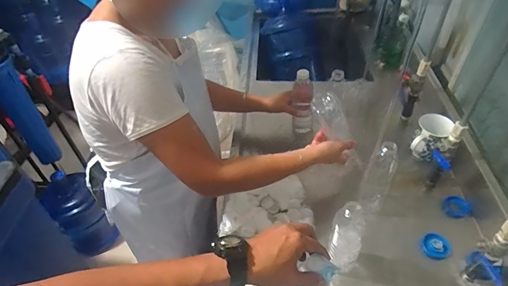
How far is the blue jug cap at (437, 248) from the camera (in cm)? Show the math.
Edges: (420, 246), (450, 246)
Real size ≈ 6.9 cm
Apparent size = 450 - 420 = 30 px
Focal length ≈ 340 px
Distance = focal length × real size / apparent size = 340 × 6.9 / 30 = 78.2 cm
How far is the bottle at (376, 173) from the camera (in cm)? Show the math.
Edges: (391, 141), (365, 212)
Real size ≈ 17.9 cm
Apparent size = √((391 - 365)² + (212 - 141)²) = 76 px
Distance = focal length × real size / apparent size = 340 × 17.9 / 76 = 80.1 cm
